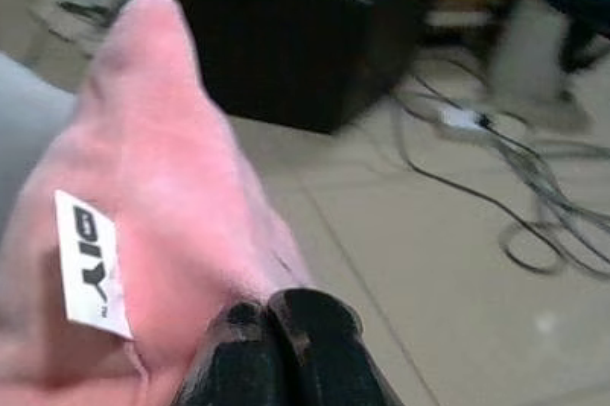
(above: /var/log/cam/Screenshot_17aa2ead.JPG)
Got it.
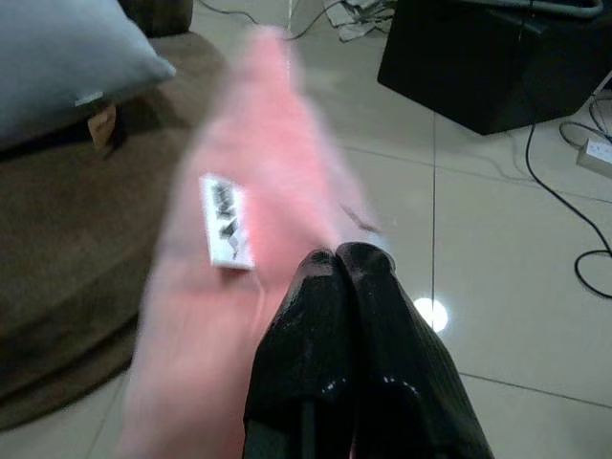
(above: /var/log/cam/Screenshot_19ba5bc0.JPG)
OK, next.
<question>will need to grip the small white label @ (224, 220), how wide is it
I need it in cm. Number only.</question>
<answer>1.4</answer>
